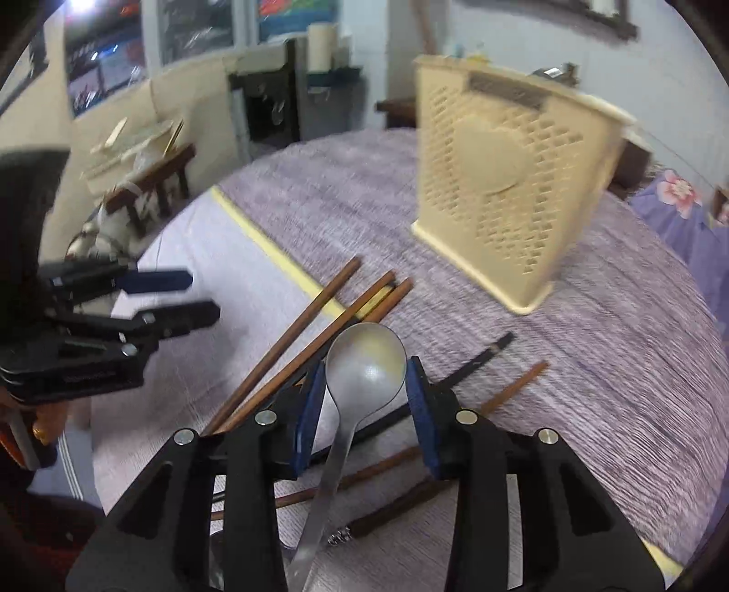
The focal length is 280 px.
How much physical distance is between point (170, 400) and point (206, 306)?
0.240 feet

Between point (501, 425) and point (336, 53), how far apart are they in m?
0.946

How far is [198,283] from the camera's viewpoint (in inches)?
8.38

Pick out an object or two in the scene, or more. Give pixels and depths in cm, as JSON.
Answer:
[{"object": "metal spoon", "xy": [365, 364], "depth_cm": 12.3}]

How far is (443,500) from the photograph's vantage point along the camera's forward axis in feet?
0.357

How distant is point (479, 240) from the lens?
191 mm

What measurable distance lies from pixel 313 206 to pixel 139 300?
0.204m

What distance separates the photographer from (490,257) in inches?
7.46

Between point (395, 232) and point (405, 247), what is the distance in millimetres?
24

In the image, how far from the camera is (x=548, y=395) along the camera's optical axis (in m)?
0.142

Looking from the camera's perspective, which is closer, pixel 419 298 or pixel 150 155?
pixel 419 298

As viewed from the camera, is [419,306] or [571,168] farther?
[419,306]

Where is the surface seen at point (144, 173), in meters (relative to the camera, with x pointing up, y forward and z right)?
(0.238, 0.388, -0.439)

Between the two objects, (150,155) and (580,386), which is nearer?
(580,386)

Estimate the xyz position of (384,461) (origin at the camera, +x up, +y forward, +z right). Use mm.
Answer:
(-85, 124, 10)

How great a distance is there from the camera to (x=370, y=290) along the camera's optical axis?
0.197 m

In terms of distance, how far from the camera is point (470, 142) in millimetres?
151

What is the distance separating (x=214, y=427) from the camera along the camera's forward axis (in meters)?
0.133
